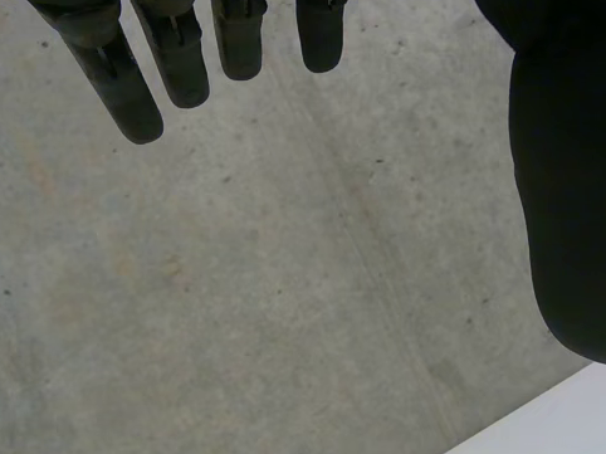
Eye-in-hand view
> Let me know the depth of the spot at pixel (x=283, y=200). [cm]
69.8 centimeters.
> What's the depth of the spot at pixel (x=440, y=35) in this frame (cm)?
75.7 centimeters.
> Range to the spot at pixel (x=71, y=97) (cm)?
67.5 centimeters.
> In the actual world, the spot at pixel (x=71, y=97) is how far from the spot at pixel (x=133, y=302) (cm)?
28.0 centimeters.
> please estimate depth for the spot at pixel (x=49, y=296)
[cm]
64.5 centimeters.
